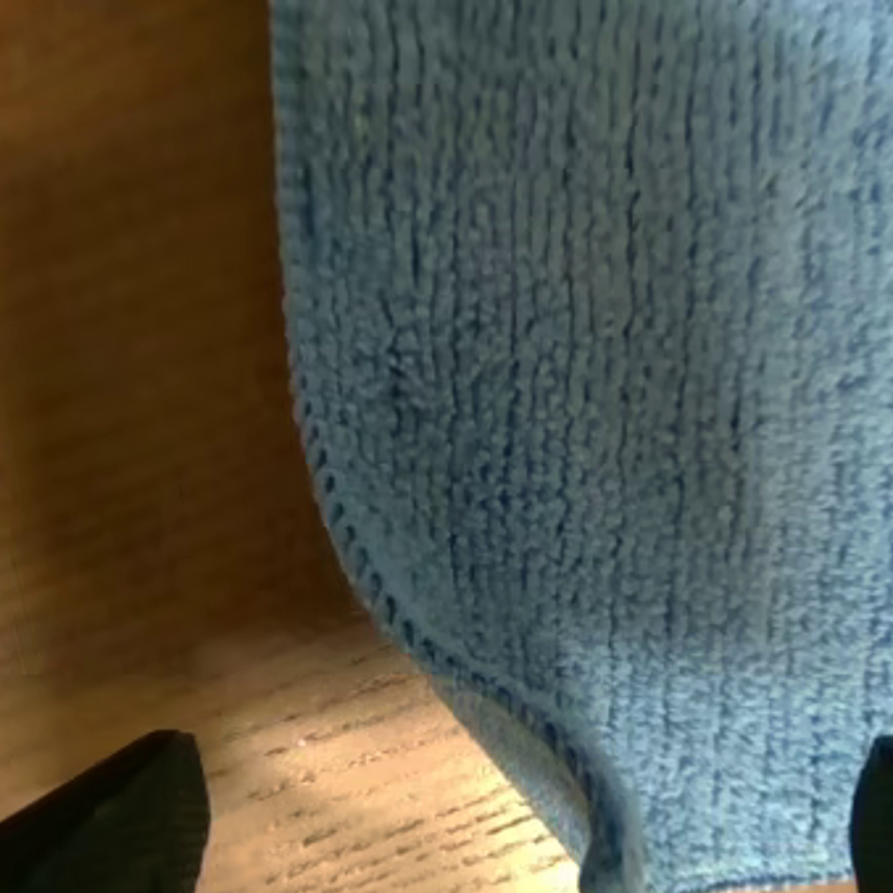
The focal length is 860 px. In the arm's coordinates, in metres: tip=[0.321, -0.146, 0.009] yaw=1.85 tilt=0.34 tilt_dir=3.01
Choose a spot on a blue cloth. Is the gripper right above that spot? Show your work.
Blue cloth: pixel (823, 304)
Where the gripper would land: (501, 724)
Error right in the picture: about 0.042 m
Error up in the picture: about 0.053 m
Picture right, in the arm's axes = (cos(yaw), sin(yaw)) = (cos(1.85), sin(1.85)) = (-0.276, 0.961)
Picture up, in the arm's axes = (-sin(yaw), cos(yaw)) = (-0.961, -0.276)
Move = error right * picture right + error up * picture up = 0.042 * (-0.276, 0.961) + 0.053 * (-0.961, -0.276) = (-0.063, 0.026) m
New position = tip + move = (0.321, -0.146) + (-0.063, 0.026) = (0.258, -0.120) m
Distance to move = sqrt((-0.063)^2 + 0.026^2) = 0.068 m
Lined up (within 0.02 m)? 0.068 >= 0.02, so no
